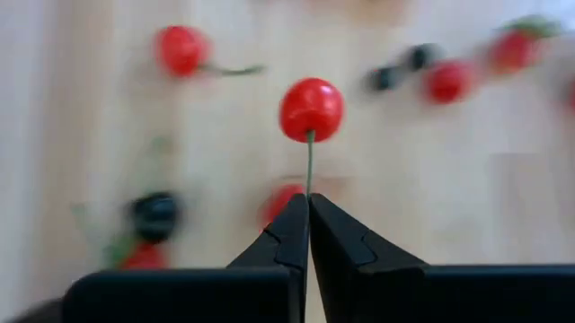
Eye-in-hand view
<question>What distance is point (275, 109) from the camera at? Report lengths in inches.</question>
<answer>6.5 in</answer>
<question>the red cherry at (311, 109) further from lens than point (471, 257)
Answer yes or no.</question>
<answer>no</answer>
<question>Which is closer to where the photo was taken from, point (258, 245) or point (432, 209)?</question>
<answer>point (258, 245)</answer>
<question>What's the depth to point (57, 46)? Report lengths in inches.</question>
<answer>6.4 in</answer>
